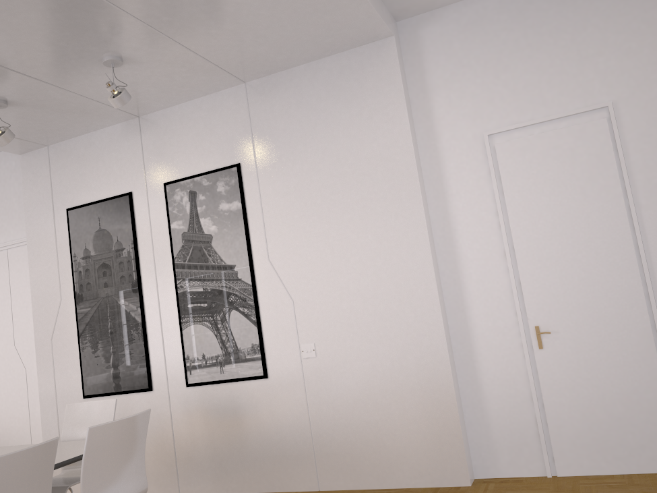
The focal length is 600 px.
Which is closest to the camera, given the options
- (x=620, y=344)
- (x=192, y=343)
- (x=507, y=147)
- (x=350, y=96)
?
(x=620, y=344)

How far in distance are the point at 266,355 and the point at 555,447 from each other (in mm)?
2224

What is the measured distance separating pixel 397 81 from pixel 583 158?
1.44m

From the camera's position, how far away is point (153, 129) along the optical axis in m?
5.36

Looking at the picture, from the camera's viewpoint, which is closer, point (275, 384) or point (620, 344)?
point (620, 344)

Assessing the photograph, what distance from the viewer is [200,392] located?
5033 mm

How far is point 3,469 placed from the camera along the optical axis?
253cm

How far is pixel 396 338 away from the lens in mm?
4412

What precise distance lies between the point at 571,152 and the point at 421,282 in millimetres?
1389

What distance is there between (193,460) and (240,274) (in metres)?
1.61

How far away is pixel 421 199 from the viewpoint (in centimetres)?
439

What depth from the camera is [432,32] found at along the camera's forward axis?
459 cm

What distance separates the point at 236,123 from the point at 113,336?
221 cm

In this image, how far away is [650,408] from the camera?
12.8 ft

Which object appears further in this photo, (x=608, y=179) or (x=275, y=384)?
(x=275, y=384)

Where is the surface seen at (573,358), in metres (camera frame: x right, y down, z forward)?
(1.66, 0.76, 4.08)

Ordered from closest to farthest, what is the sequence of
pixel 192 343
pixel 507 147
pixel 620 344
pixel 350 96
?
pixel 620 344
pixel 507 147
pixel 350 96
pixel 192 343

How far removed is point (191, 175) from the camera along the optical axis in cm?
518

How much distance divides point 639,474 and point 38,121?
5367 millimetres

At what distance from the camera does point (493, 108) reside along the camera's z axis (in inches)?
172

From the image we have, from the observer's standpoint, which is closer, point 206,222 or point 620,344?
point 620,344

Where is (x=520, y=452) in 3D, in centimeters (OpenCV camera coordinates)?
(134, 144, 420)

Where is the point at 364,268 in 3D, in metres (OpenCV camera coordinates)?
(0.27, 0.16, 4.54)
